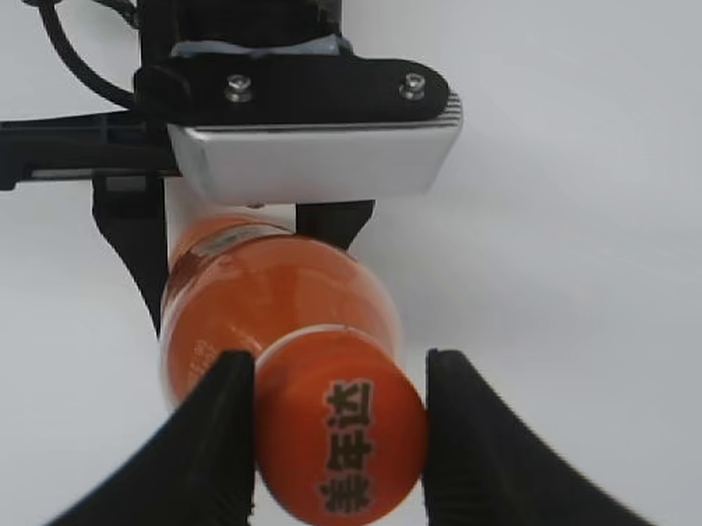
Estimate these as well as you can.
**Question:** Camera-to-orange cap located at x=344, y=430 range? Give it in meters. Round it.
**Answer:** 0.11 meters

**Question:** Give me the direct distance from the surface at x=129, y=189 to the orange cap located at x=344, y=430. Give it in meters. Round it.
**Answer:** 0.17 meters

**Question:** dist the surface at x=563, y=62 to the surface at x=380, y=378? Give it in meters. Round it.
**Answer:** 0.32 meters

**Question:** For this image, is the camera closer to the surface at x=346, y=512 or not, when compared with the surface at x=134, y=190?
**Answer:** yep

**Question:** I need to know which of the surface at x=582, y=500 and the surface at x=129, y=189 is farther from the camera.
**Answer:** the surface at x=129, y=189

